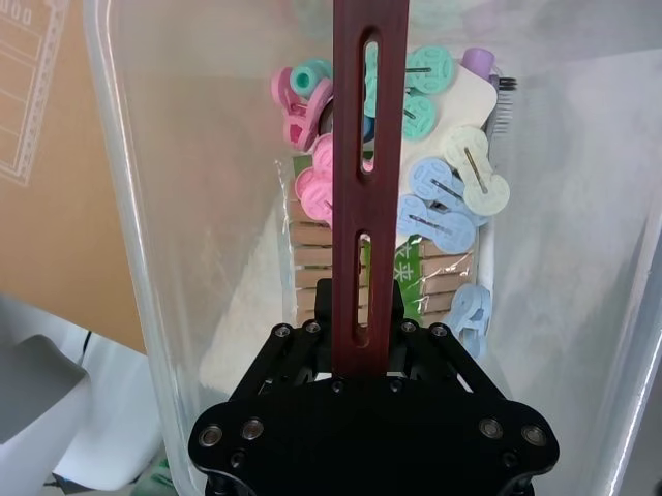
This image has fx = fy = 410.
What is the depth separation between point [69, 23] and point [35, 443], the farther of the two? 0.114 m.
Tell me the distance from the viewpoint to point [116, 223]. 0.412 m.
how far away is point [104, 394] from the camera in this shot 0.686 m.
